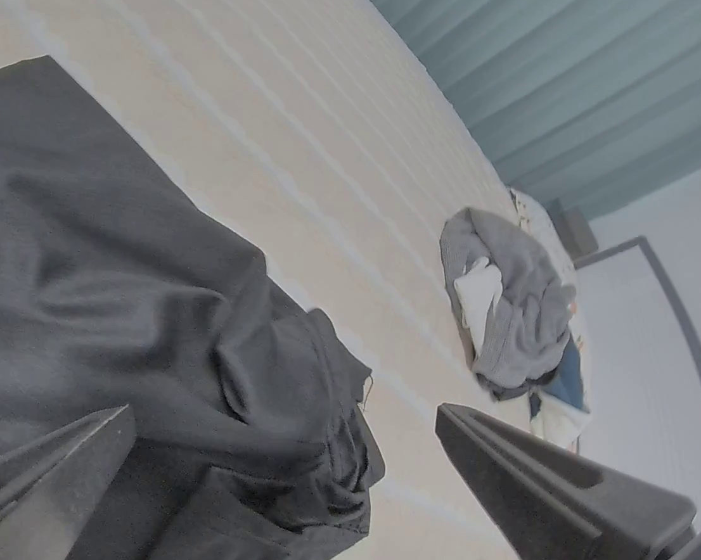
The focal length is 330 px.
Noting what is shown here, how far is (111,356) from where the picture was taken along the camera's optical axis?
0.102 m

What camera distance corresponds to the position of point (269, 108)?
0.261 meters

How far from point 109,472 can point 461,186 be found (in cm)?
72.3

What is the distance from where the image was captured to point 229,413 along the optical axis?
0.455ft

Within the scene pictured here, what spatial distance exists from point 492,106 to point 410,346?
1440mm

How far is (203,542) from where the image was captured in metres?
0.112

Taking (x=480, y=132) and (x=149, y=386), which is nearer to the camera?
(x=149, y=386)

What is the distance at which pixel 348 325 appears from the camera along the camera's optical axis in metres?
0.249

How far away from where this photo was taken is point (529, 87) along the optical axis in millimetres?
1227

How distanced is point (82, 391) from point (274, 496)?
0.350 ft

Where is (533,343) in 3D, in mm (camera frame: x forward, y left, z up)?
(398, -232, -81)

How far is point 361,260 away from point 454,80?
1.398m

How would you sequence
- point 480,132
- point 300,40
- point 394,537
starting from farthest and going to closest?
point 480,132
point 300,40
point 394,537

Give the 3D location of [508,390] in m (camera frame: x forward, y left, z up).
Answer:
(0.418, -0.212, -0.146)

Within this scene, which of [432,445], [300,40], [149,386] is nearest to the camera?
[149,386]

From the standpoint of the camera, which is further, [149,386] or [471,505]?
[471,505]

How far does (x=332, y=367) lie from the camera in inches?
7.85

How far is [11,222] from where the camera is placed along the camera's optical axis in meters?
0.082

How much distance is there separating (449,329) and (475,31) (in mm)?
1377

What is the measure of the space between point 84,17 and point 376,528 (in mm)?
424

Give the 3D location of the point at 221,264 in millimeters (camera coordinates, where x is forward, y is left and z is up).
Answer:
(160, 66, 8)

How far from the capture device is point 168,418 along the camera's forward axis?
11.5cm

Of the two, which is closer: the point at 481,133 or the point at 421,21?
the point at 421,21
